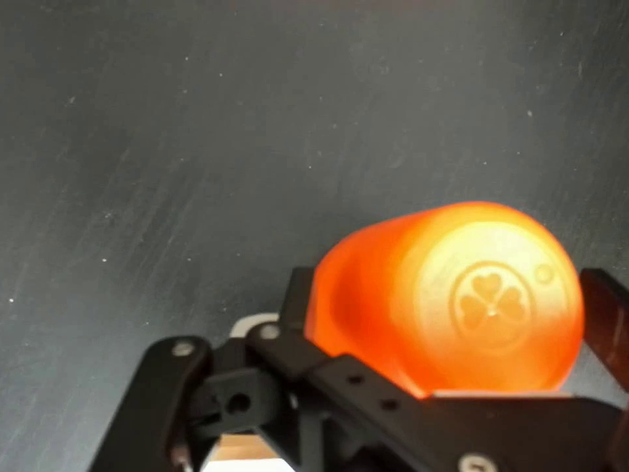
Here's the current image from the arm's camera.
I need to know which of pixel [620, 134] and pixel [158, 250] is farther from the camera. pixel [620, 134]
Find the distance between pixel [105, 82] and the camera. around 223 mm
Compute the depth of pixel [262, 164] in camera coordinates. around 227 mm
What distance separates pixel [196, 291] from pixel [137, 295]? around 24 mm
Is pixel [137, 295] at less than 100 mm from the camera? no
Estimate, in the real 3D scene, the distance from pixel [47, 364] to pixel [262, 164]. around 121 mm
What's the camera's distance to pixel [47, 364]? around 202 mm
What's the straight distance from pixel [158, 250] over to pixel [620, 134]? around 250 mm
